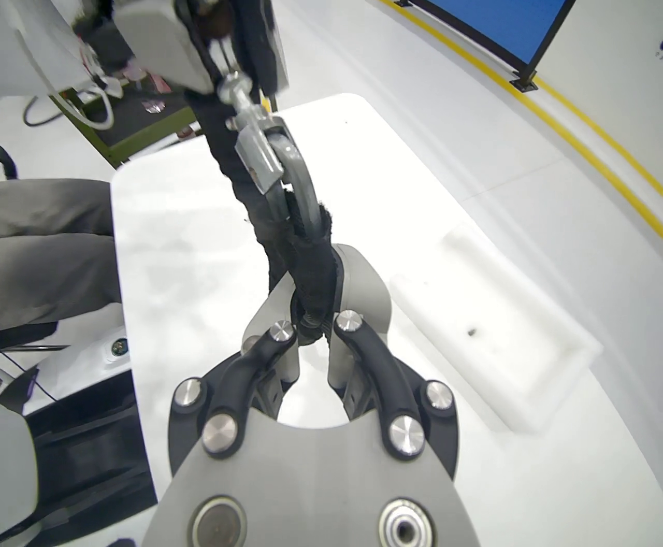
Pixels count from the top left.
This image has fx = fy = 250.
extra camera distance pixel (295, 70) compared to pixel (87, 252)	122.4 centimetres.
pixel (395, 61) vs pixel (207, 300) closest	Pixel (207, 300).
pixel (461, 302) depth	36.2 centimetres.
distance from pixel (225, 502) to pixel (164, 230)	48.4 centimetres.
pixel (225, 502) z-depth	4.8 centimetres.
